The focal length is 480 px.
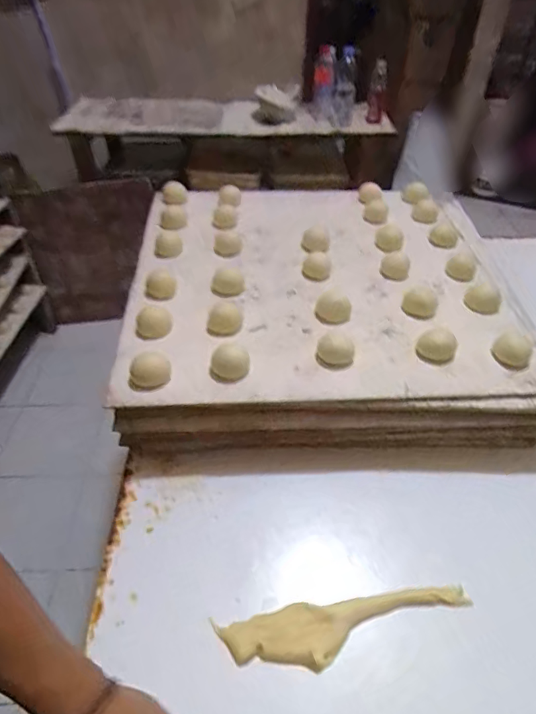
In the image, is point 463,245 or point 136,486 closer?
point 136,486

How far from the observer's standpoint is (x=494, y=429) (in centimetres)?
68.5

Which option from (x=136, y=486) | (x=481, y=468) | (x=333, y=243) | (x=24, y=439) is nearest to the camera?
(x=24, y=439)

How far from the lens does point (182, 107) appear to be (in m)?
1.85

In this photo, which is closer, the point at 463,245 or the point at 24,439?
the point at 24,439

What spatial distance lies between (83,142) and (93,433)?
1674 mm

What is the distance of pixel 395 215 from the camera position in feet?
3.47

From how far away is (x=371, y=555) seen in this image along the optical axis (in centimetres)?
55.8

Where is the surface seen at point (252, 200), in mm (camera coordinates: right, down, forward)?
(-33, -323, 982)

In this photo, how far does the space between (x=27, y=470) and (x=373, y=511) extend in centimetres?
42.6

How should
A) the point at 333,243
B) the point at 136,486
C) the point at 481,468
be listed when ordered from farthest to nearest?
the point at 333,243, the point at 481,468, the point at 136,486

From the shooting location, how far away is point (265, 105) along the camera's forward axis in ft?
6.13

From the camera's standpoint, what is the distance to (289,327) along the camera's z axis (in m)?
0.69

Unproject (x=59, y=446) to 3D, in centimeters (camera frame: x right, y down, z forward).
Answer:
(-25.3, 10.9, 57.9)

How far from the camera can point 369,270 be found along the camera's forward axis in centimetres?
81.3

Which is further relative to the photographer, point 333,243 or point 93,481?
point 333,243

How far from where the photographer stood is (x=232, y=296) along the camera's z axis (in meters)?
0.74

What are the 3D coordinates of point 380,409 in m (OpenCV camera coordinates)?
(0.143, 0.066, 0.607)

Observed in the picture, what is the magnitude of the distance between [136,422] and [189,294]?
25.0 centimetres

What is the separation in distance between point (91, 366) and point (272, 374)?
22.1 cm

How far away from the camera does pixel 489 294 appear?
0.74 metres

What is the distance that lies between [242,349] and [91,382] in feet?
0.62

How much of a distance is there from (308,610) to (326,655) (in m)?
0.04
